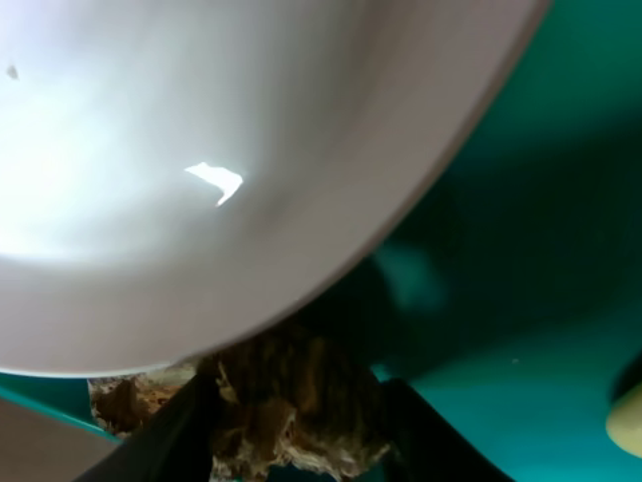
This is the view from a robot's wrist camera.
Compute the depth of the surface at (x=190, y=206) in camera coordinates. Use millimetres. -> 79mm.
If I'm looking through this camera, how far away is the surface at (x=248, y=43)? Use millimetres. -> 63mm.
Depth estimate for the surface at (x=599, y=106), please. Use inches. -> 2.5in.
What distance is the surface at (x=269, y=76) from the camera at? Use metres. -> 0.065m.
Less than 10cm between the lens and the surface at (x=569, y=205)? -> Yes.
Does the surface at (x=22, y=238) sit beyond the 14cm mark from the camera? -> No.
